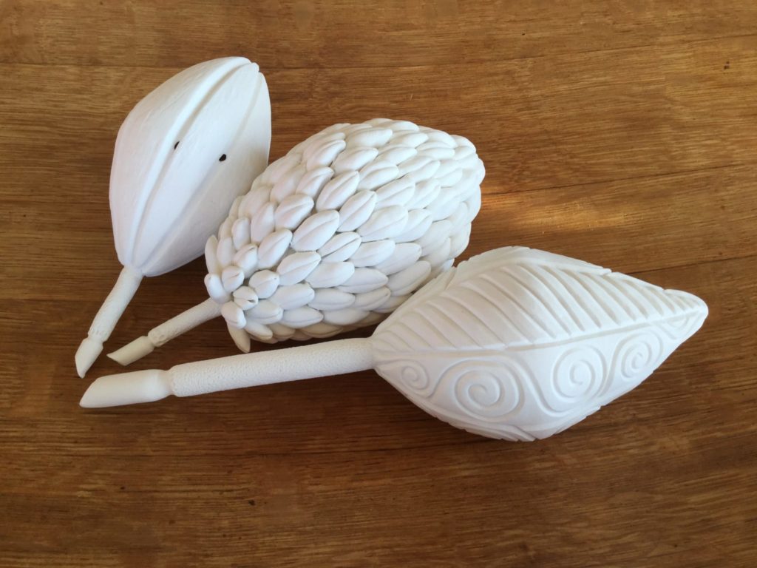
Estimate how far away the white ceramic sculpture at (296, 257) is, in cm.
45.1
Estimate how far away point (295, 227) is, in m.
0.39
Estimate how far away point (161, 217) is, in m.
0.44
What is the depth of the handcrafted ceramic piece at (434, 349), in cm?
42.7
